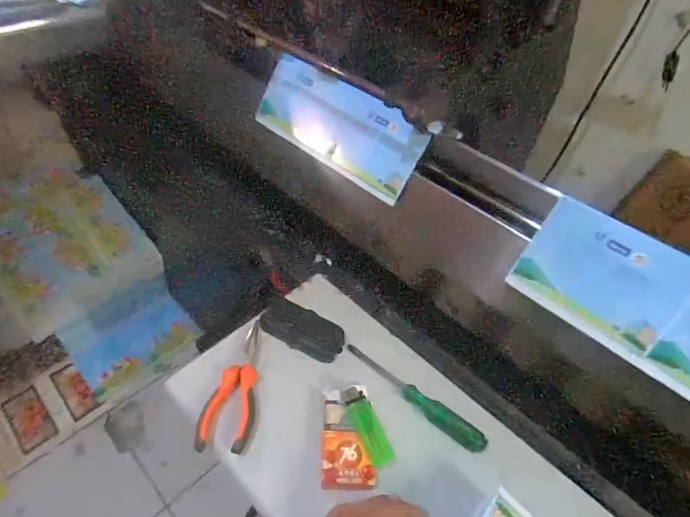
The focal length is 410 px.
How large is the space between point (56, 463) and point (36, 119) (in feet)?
3.011

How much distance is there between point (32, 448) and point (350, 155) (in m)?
1.108

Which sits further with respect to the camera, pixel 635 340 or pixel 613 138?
pixel 613 138

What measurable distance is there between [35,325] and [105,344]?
0.624 ft

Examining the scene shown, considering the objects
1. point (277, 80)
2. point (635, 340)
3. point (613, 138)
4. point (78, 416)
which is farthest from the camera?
point (78, 416)

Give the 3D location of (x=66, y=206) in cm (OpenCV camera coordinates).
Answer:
(-76.6, -14.3, 113.0)

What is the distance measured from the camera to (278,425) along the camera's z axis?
452mm

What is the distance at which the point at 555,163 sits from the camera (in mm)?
950

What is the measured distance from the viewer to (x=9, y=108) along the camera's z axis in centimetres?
107.5

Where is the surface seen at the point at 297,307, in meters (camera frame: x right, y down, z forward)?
(-0.063, 0.066, 0.545)

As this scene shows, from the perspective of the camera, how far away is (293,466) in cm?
43.3

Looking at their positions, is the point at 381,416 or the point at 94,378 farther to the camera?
the point at 94,378

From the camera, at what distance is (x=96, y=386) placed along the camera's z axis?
1.140 m

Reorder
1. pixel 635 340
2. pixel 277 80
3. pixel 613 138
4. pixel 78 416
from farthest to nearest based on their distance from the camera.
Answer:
pixel 78 416
pixel 613 138
pixel 277 80
pixel 635 340

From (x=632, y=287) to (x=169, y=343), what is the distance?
1.219m

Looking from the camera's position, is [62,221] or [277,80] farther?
[62,221]

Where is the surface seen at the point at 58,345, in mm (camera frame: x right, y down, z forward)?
(-816, 249, 1170)

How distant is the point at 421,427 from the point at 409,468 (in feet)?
0.153

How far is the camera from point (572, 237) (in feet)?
1.513

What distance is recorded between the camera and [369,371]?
0.498 meters

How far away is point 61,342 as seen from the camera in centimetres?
116.4

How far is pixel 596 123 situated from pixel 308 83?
625 millimetres

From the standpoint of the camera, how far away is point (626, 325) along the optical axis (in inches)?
16.94
